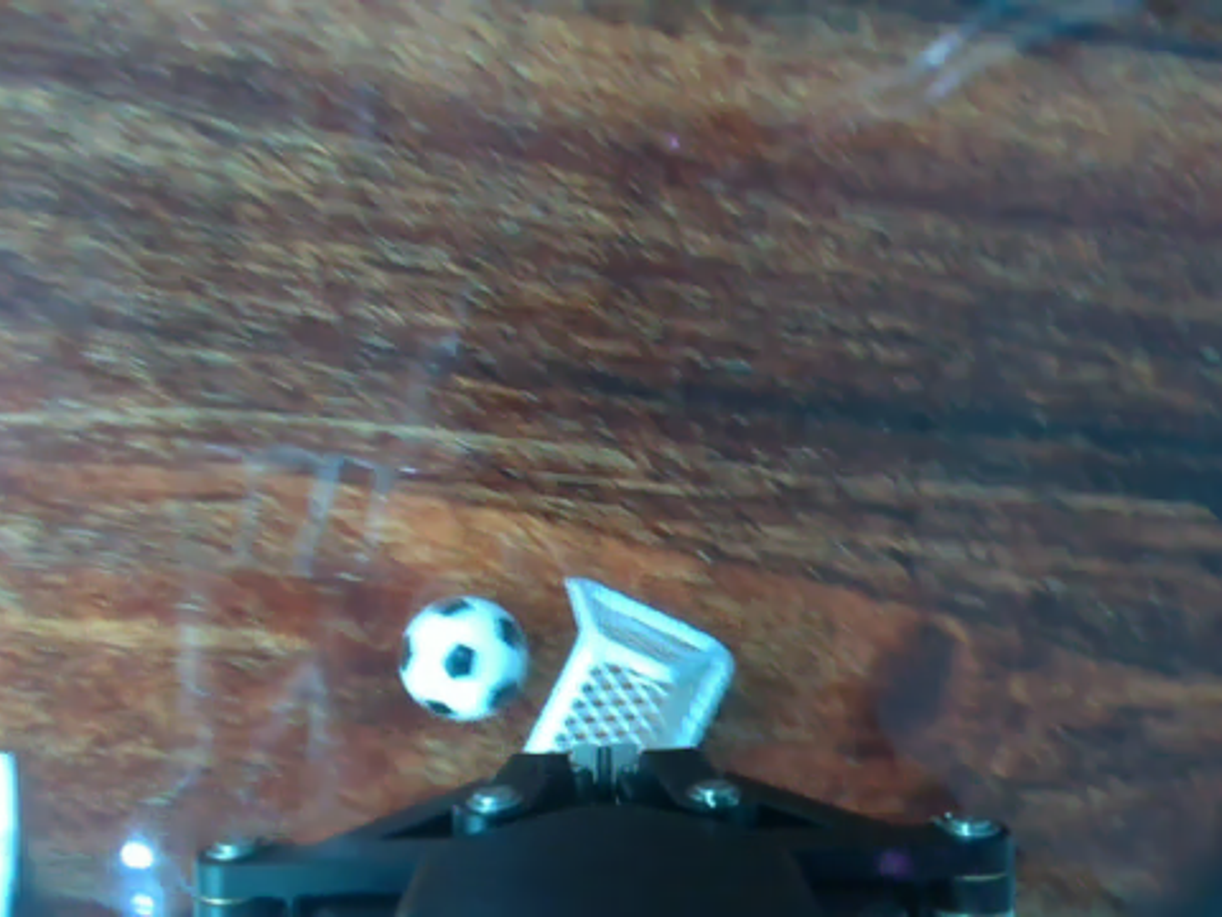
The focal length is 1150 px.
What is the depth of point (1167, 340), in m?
0.382
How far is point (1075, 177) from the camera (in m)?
0.370
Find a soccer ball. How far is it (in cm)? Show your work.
Pixel: (462, 671)
Edges: (403, 658), (525, 658)
Size in pixels = 525 - 403 = 122 px
True size ≈ 3.5 cm
Distance from the camera = focal length * true size / size in pixels = 1150 * 3.5 / 122 = 33.0 cm
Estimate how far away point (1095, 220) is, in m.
0.373
